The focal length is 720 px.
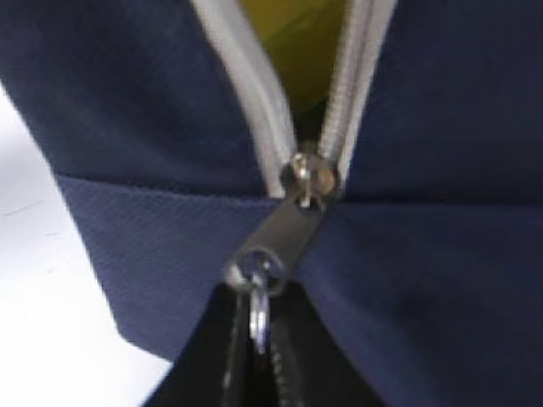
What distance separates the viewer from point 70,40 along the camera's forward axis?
0.108m

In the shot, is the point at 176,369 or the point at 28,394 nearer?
the point at 176,369

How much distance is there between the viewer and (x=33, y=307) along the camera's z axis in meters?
0.242

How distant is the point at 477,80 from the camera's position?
0.347 ft

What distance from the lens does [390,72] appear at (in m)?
0.108

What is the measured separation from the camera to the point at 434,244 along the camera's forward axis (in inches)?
5.15

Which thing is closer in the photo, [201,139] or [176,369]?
[176,369]

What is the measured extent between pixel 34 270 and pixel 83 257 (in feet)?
0.058

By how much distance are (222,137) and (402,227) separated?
1.44 inches

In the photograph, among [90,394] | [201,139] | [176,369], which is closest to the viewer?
[176,369]

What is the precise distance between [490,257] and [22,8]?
0.289ft

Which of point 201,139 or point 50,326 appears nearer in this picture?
point 201,139

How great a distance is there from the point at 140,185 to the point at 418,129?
0.053 meters

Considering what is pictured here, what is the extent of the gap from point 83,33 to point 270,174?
0.040 metres

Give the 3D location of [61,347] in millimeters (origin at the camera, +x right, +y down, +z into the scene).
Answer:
(-66, 45, 229)

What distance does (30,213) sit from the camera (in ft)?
0.882

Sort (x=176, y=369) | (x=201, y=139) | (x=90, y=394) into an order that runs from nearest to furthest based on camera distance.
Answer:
(x=176, y=369), (x=201, y=139), (x=90, y=394)

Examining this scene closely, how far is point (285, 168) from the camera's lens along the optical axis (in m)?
0.124

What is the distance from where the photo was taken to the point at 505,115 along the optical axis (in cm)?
10.9

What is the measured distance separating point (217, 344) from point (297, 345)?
0.010 metres

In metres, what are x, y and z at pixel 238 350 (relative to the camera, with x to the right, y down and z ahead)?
(-0.004, 0.019, 0.095)

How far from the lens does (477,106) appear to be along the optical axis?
10.9 cm

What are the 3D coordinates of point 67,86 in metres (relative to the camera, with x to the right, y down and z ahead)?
(-0.033, -0.019, 0.117)
